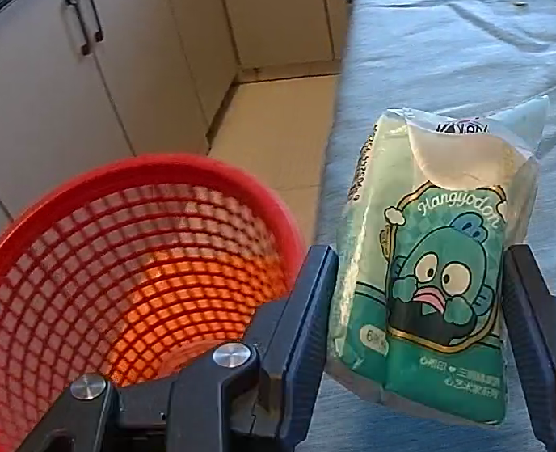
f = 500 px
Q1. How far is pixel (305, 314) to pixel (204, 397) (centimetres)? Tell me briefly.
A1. Somewhere around 2.9 centimetres.

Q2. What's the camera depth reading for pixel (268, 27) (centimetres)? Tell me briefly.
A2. Somewhere near 161.9 centimetres.

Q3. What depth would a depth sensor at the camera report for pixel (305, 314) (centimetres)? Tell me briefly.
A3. Looks like 9.9 centimetres.

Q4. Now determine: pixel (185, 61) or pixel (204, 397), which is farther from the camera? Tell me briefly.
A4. Pixel (185, 61), it's more distant.

